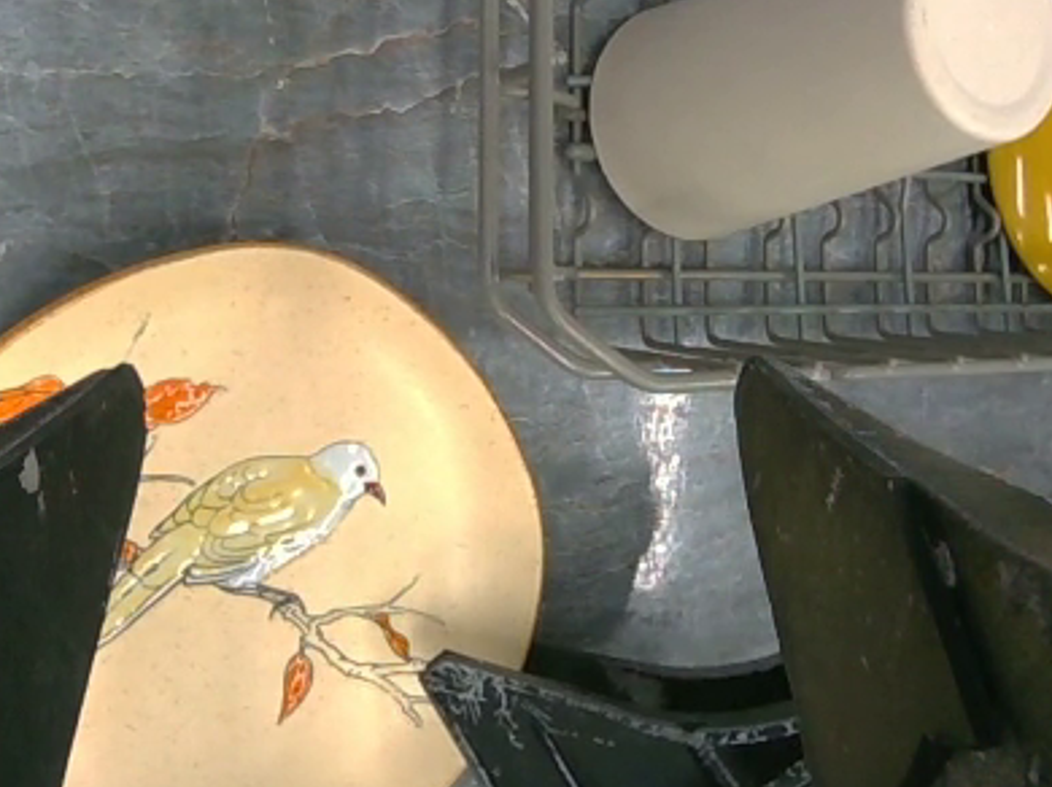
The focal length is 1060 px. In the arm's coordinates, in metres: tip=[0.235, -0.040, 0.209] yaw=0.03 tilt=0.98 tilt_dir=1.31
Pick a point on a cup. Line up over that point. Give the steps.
Cup: at (772, 95)
Spot straight below the gripper: (207, 341)
Error right in the image: about 0.145 m
Error up in the image: about 0.070 m
Image right, in the arm's axes = (cos(yaw), sin(yaw)) = (cos(0.03), sin(0.03)) = (1.000, 0.030)
Image up, in the arm's axes = (-sin(yaw), cos(yaw)) = (-0.030, 1.000)
Move = error right * image right + error up * image up = 0.145 * (1.000, 0.030) + 0.070 * (-0.030, 1.000) = (0.143, 0.074) m
Goal = tip + move = (0.235, -0.040) + (0.143, 0.074) = (0.378, 0.034) m
Distance to move = sqrt(0.143^2 + 0.074^2) = 0.161 m
Lined up already (within 0.02 m)? 0.161 >= 0.02, so no
